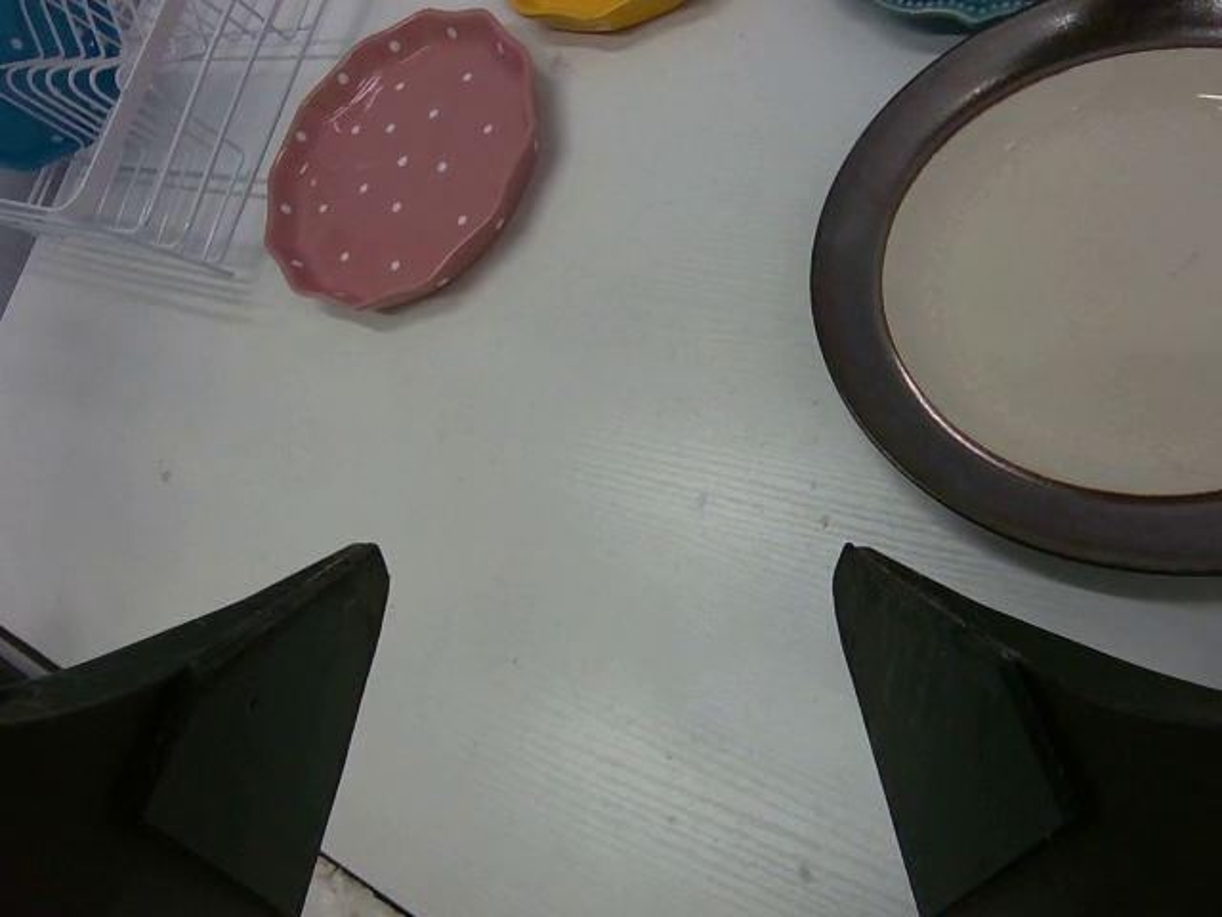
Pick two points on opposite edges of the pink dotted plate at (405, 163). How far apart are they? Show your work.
Physical size: about 19.1 cm
Edges: (288, 280), (522, 46)
Size in the image = sqrt((522 - 288)^2 + (280 - 46)^2) = 331 px
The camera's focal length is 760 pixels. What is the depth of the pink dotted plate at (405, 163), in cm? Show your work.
Distance from the camera = focal length * physical size / size in the image = 760 * 19.1 / 331 = 43.9 cm
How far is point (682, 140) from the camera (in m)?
0.380
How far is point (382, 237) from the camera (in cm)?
44.1
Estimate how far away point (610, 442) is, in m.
0.353
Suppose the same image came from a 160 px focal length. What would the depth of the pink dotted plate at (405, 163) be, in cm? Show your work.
Distance from the camera = focal length * physical size / size in the image = 160 * 19.1 / 331 = 9.2 cm
